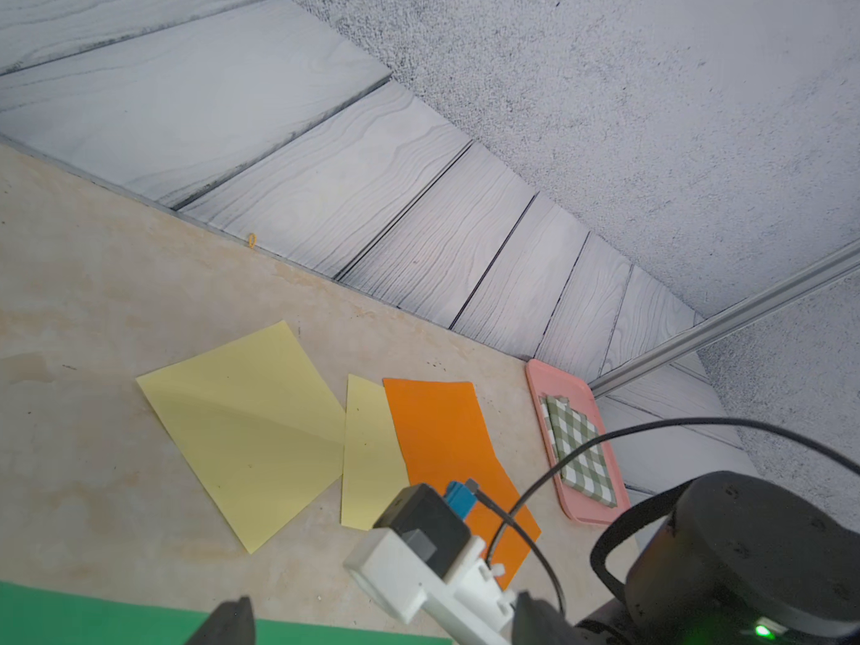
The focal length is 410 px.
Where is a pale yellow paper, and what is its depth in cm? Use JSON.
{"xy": [249, 410], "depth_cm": 44.4}
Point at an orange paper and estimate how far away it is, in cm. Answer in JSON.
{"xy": [438, 421], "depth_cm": 61.0}
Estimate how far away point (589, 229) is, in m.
0.611
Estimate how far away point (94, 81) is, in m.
0.388
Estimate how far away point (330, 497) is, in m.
0.456
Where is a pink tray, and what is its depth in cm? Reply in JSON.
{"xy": [549, 382], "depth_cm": 83.3}
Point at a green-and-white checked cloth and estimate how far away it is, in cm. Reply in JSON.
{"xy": [570, 428], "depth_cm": 78.1}
